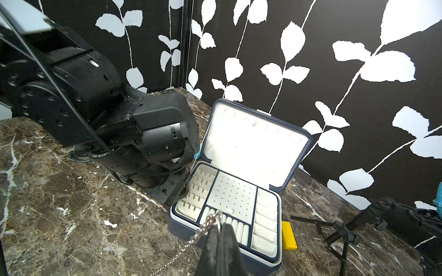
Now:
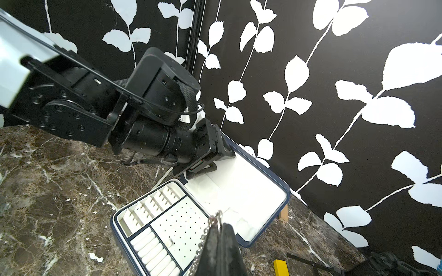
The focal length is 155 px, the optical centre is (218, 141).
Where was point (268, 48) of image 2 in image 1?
[262, 18]
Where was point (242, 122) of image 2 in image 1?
[241, 100]
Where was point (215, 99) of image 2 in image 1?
[213, 80]
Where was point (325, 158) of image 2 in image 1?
[326, 125]
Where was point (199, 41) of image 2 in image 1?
[193, 21]
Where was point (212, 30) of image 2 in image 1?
[205, 6]
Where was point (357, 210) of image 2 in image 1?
[360, 173]
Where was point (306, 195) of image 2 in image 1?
[308, 165]
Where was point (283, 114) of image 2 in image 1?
[281, 85]
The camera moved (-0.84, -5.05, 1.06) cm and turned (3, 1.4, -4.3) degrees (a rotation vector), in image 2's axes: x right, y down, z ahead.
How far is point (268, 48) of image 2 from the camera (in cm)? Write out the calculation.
Match in image 1: (262, 18)
Lens distortion: small, but non-square pixels can throw off triangulation
Depth ≈ 54.3 cm
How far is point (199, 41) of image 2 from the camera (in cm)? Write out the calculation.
Match in image 1: (193, 21)
Lens distortion: small, but non-square pixels can throw off triangulation
Depth ≈ 73.3 cm
